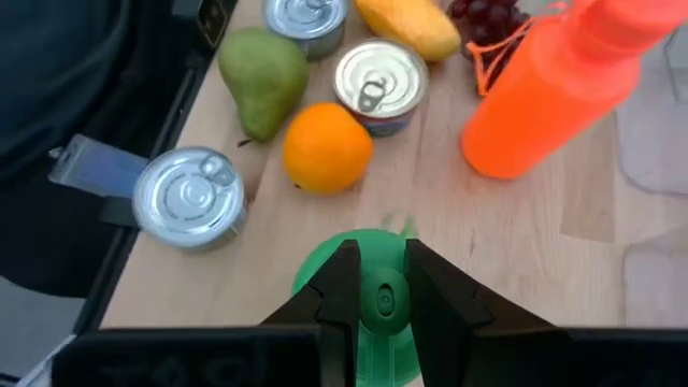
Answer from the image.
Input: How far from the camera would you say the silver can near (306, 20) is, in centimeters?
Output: 34.2cm.
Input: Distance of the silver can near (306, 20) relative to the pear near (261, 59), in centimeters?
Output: Just about 8.6cm.
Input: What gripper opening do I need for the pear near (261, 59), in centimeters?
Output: 7.3cm, roughly.
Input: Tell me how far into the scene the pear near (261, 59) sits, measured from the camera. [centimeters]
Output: About 28.8cm from the camera.
